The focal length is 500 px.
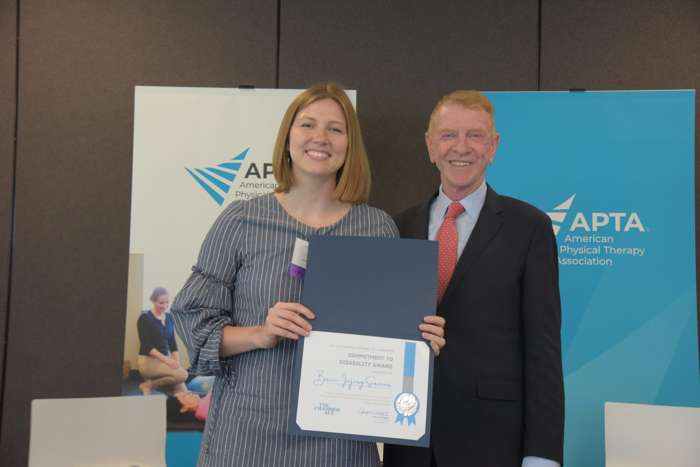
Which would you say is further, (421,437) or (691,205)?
(691,205)

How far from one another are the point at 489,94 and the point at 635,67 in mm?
1207

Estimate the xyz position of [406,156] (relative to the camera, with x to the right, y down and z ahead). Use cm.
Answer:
(45, -61, 395)

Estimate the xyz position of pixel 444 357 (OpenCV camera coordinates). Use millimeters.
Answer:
(339, 445, 1788)

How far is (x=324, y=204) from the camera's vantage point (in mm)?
1761

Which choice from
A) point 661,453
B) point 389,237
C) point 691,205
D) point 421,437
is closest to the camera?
point 421,437

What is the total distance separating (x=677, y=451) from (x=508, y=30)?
3.07 metres

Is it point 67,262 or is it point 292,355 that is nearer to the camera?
point 292,355

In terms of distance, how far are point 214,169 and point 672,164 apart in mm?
3253

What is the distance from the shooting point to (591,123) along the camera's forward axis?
3557 millimetres

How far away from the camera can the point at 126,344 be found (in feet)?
11.9

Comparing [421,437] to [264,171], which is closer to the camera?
[421,437]

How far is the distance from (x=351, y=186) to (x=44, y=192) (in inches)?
129

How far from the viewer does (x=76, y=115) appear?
13.1 ft

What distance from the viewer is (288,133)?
1.81m

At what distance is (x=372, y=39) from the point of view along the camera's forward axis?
156 inches

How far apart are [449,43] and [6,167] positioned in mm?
3646

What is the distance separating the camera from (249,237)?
165 cm

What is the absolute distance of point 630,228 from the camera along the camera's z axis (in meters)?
3.48

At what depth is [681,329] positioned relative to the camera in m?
3.40

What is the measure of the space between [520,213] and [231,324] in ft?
3.73

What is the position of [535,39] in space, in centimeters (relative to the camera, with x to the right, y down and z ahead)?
(144, -151, 390)

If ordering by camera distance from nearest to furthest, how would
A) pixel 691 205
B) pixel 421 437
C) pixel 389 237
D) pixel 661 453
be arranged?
1. pixel 421 437
2. pixel 389 237
3. pixel 661 453
4. pixel 691 205
